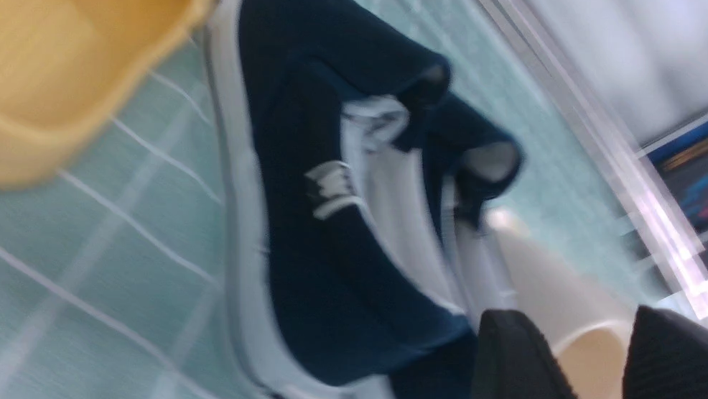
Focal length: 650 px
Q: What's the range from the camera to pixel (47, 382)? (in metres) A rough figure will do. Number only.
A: 0.18
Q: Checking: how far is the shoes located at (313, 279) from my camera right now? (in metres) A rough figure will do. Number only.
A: 0.23
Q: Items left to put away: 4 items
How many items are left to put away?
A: There are 4 items left to put away.
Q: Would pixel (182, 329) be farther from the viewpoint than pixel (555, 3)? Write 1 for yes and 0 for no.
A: 0
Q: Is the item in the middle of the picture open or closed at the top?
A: It is open at the top, with its pale inside showing.
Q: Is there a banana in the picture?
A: No, there isn't one.
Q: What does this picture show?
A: A blurry close view of dark blue fabric footwear with white edges on a greenish surface with pale lines, next to a yellow object, with black gripper fingers at the bottom.
